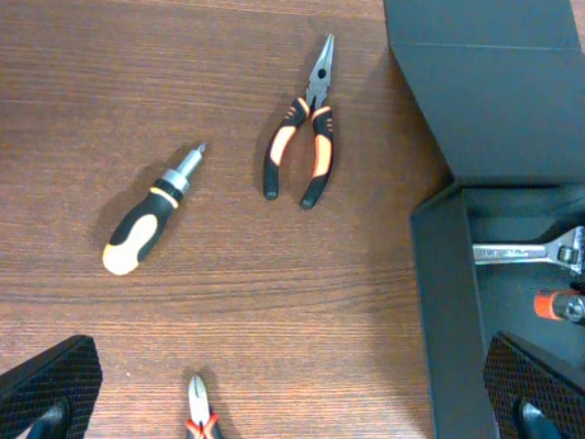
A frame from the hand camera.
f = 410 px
[request] Robot, how far forward along the tool axis is the screwdriver @ (136,234) from your fingertips?
Options: 0.36 m | 0.70 m | 0.18 m
[reply] 0.18 m
[request] Relative to the TCP, is the screwdriver @ (136,234) off to the right?
Options: No | Yes
[reply] No
[request] With a tolerance of 0.03 m, is the gripper pointed at the long-nose pliers @ (309,107)?
Options: Yes | No
[reply] Yes
[request] Tell me the along-axis distance from the gripper's tips to the long-nose pliers @ (309,107).
Options: 0.67 m | 0.28 m | 0.18 m | 0.43 m
[reply] 0.28 m
